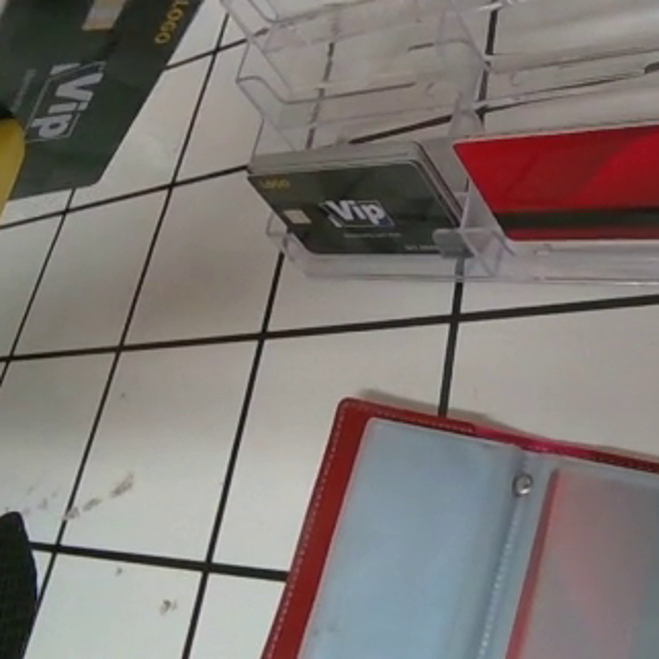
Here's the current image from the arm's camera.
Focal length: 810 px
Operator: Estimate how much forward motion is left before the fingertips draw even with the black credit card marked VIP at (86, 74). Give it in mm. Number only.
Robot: 138
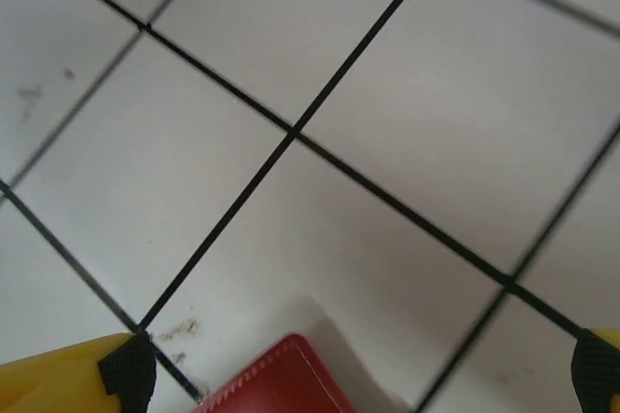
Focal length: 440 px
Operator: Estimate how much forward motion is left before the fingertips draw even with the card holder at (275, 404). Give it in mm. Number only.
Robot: 32
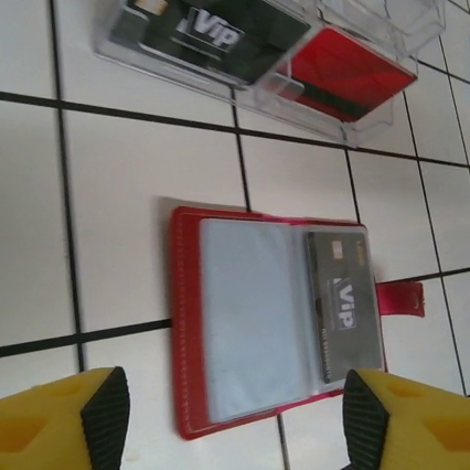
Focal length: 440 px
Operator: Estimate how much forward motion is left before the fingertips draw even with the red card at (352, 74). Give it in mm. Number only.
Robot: 211
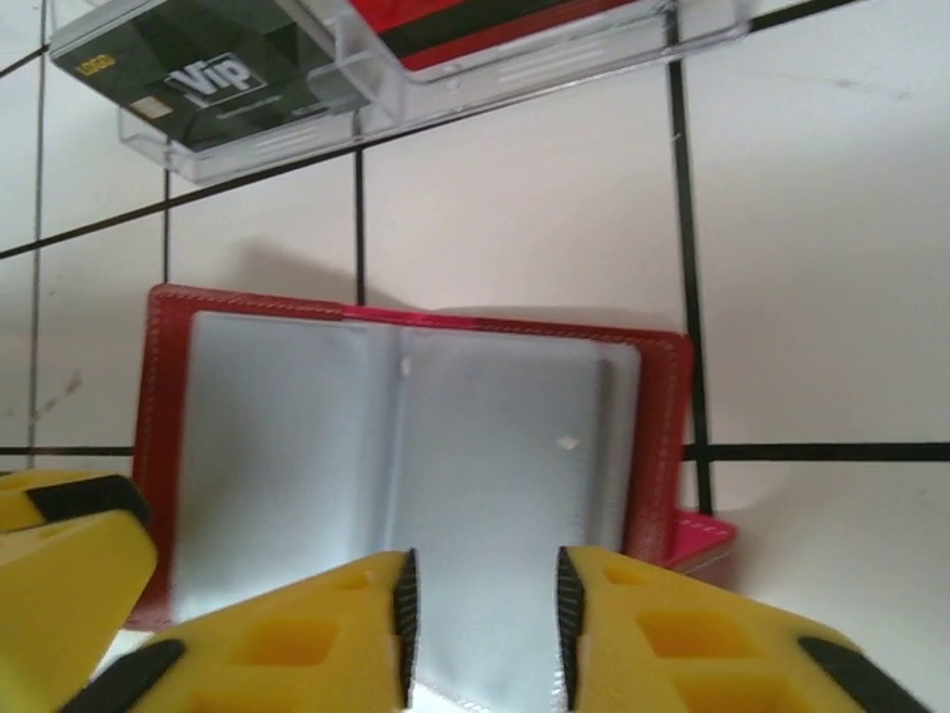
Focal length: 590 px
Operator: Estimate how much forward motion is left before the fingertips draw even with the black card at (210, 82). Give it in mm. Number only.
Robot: 133
